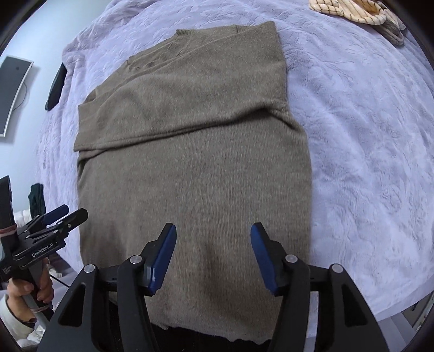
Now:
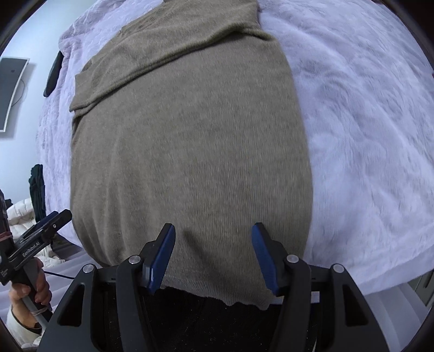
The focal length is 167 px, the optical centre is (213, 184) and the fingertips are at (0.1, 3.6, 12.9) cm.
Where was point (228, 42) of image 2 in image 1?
[253, 122]
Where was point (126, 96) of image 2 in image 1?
[139, 160]
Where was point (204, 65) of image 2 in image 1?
[226, 152]
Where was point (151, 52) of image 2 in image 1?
[165, 114]
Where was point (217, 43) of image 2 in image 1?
[240, 121]
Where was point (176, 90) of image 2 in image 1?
[196, 176]
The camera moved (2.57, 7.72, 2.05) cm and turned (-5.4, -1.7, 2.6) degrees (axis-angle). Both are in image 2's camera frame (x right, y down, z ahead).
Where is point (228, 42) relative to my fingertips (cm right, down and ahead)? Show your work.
In image 1: (253, 122)
Lens distortion: too large to triangulate
Depth ≈ 13.6 cm
Right of the camera ≈ 1.7 cm
Down from the camera ≈ -15.9 cm
Offset = (right, down, depth) − fingertips = (1.7, -15.9, 13.6) − (0.1, 3.6, 12.9) = (1.6, -19.5, 0.7) cm
Would the fingertips close on that exact spot? no
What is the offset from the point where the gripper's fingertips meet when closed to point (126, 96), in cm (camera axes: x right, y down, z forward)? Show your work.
In image 1: (139, 160)
Lens distortion: too large to triangulate
Depth ≈ 18.8 cm
Right of the camera ≈ -12.2 cm
Down from the camera ≈ -12.3 cm
Offset = (right, down, depth) − fingertips = (-12.2, -12.3, 18.8) − (0.1, 3.6, 12.9) = (-12.3, -15.9, 5.9) cm
Would the fingertips close on that exact spot? no
